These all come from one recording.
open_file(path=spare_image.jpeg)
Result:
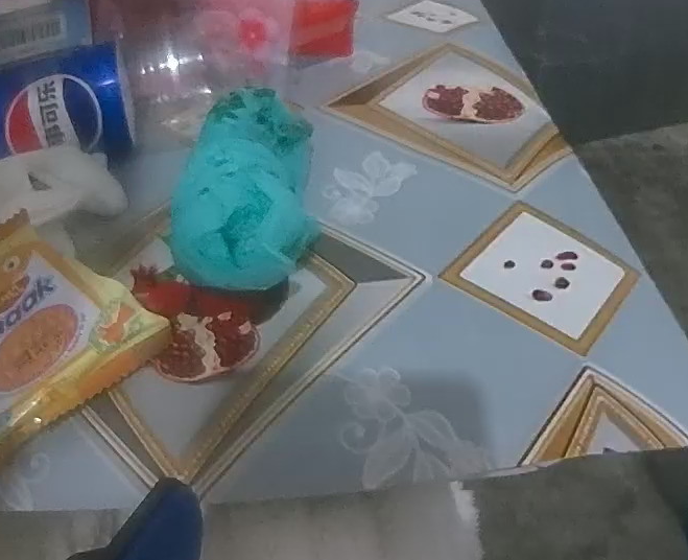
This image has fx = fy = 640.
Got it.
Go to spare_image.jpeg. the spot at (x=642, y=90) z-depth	114.6 cm
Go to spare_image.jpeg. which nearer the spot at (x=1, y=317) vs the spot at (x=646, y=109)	The spot at (x=1, y=317)
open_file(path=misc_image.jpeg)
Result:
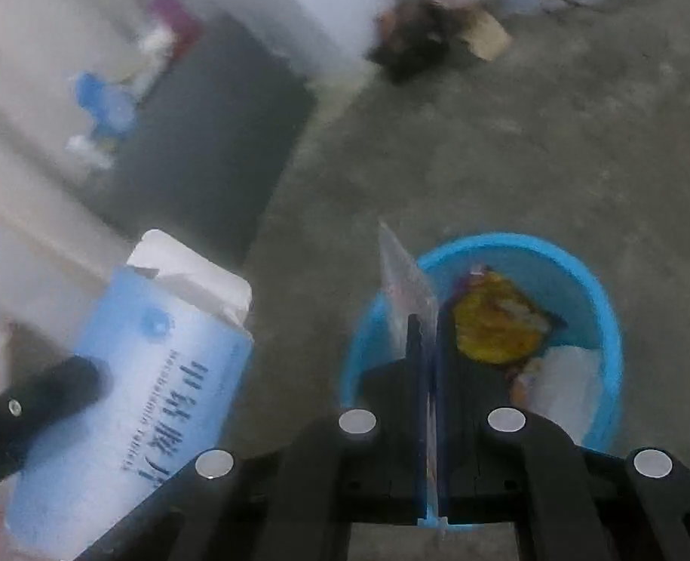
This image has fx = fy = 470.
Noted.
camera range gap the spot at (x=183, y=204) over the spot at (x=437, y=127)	14.9 cm
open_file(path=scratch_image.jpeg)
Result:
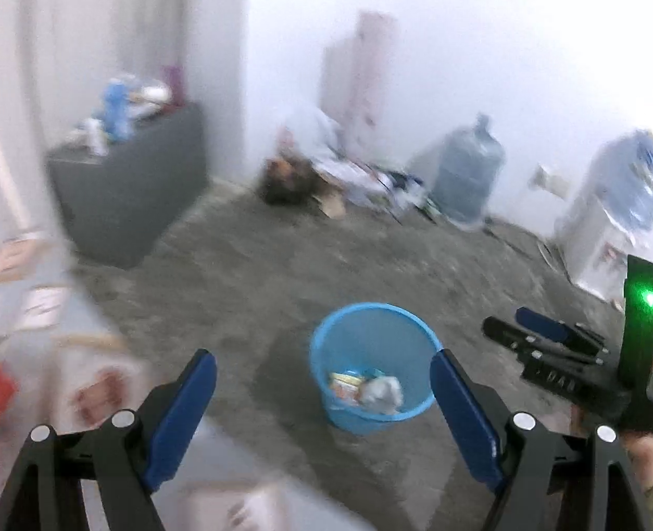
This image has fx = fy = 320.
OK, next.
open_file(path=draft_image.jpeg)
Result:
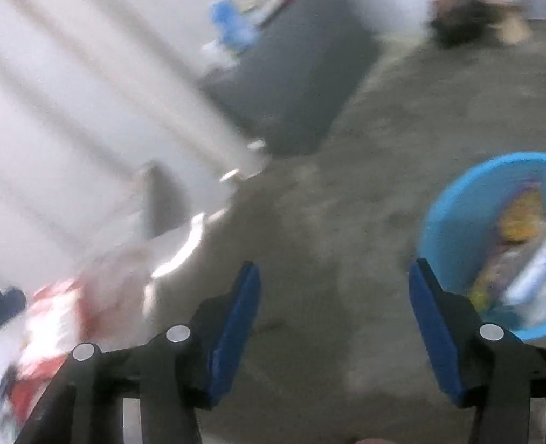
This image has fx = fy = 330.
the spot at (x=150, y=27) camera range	98.8 cm
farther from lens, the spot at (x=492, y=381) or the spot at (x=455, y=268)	The spot at (x=455, y=268)
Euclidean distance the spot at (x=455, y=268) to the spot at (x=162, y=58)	113.6 cm
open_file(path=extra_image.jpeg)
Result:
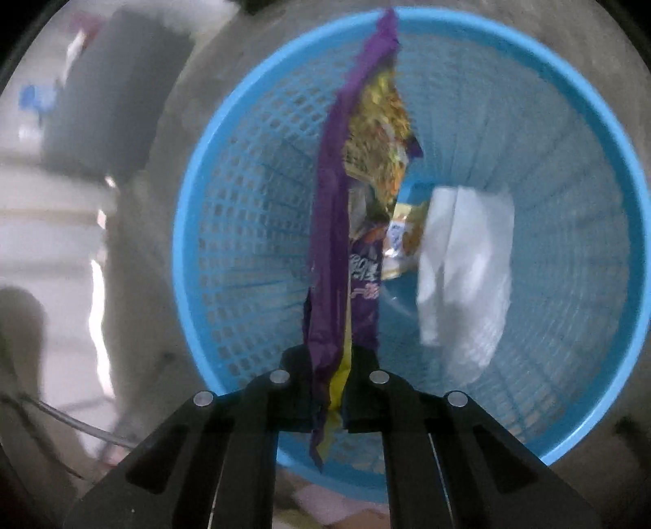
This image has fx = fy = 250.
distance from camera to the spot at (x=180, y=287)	12.5 cm
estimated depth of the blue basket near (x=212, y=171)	12.2 cm
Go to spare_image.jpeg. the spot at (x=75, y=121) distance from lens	26.4 cm
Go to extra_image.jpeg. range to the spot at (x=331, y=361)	8.6 cm
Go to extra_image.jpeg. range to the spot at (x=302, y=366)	8.9 cm
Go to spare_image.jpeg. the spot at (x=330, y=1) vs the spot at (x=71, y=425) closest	The spot at (x=71, y=425)
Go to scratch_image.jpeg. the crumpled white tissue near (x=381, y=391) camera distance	63.9 cm
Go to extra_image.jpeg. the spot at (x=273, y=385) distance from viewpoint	7.8 cm
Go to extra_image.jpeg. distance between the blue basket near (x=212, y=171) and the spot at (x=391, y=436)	14.6 cm
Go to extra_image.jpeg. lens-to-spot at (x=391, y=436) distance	5.6 cm
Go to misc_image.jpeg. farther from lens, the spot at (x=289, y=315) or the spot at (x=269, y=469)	The spot at (x=289, y=315)
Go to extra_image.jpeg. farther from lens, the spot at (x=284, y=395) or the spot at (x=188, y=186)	The spot at (x=188, y=186)
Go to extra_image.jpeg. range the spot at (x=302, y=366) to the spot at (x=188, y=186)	11.0 cm
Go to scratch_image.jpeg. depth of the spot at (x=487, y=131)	120.5 cm
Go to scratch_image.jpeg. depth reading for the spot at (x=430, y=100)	123.7 cm
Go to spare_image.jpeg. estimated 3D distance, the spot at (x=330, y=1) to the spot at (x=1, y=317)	27.1 cm
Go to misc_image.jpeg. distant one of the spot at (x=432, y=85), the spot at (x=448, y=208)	The spot at (x=432, y=85)
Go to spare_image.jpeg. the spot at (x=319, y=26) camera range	37.1 cm
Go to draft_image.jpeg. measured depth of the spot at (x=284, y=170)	108.7 cm
